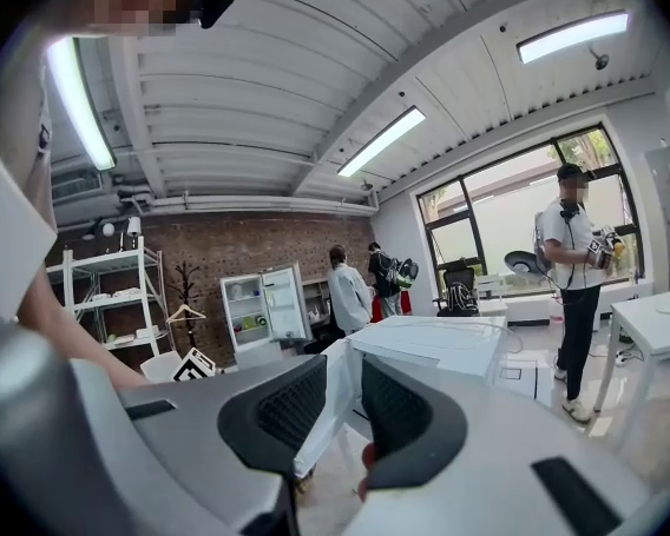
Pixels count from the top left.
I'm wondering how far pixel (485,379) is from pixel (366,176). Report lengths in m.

3.36

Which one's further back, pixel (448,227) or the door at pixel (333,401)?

pixel (448,227)

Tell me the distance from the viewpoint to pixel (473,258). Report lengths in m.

2.60

